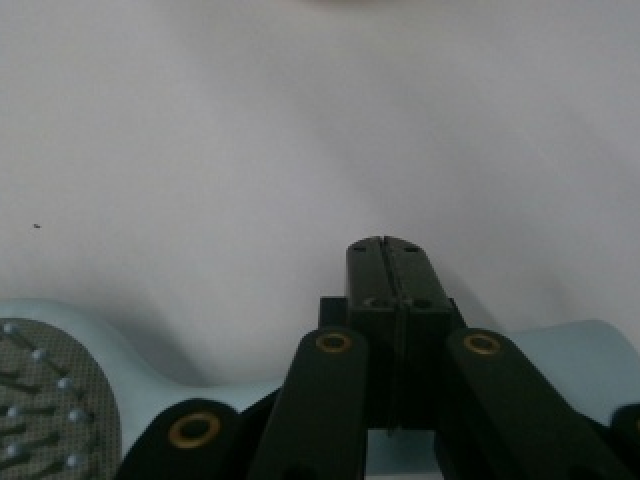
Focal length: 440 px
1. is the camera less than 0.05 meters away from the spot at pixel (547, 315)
No
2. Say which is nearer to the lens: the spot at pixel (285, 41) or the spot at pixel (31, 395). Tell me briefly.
Looks like the spot at pixel (31, 395).
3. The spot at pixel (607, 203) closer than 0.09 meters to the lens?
No
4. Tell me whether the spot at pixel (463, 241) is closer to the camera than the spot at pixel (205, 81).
Yes
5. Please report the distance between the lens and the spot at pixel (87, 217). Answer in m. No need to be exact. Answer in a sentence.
The spot at pixel (87, 217) sits about 0.13 meters away.
